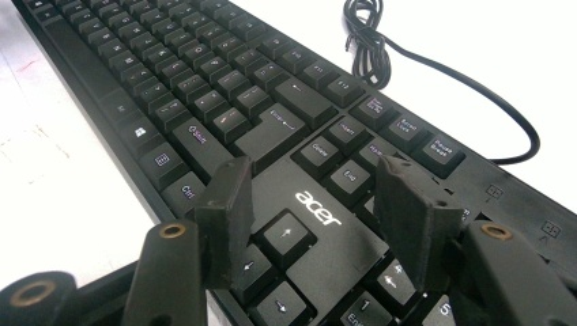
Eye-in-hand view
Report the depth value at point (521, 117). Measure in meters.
0.124 meters or so.
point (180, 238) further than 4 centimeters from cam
Yes
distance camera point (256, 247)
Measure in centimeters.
Looks like 11.5 centimeters.
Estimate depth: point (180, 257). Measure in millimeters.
The camera is 60 millimeters from point (180, 257).
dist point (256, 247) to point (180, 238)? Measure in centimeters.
~5.3 centimeters
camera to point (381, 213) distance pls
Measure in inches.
The camera is 3.9 inches from point (381, 213).
